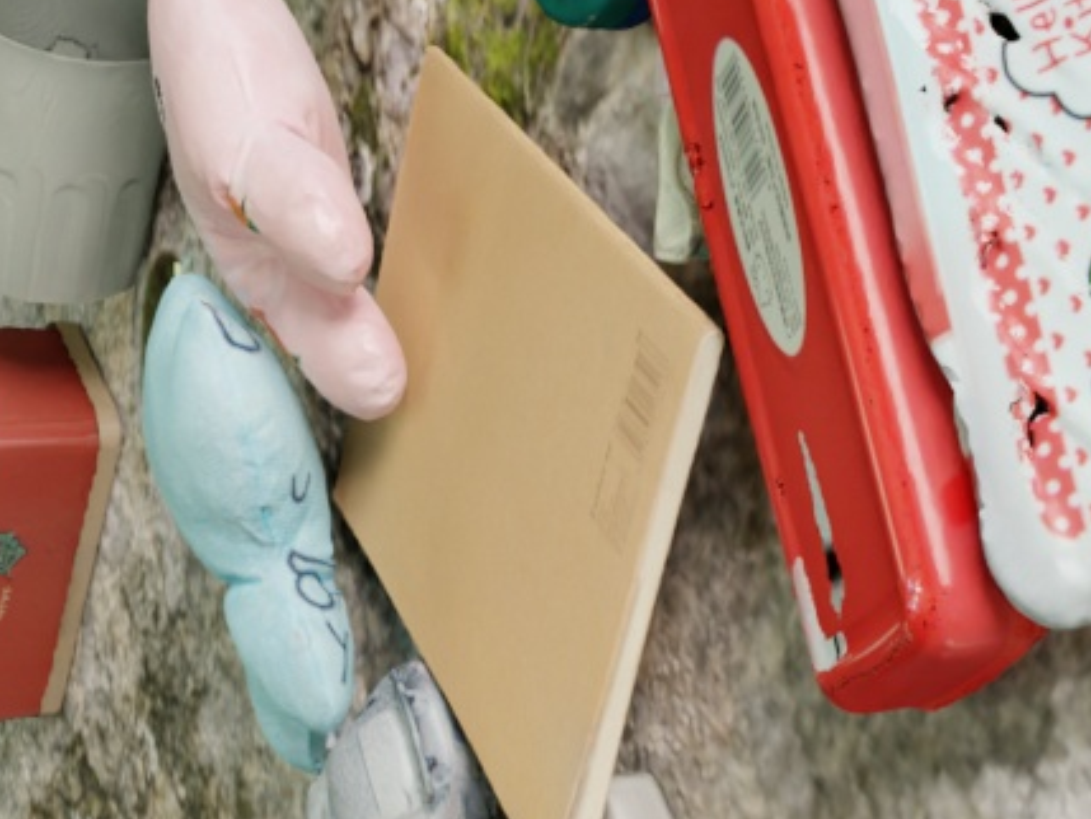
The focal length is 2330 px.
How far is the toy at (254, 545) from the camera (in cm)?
72.6
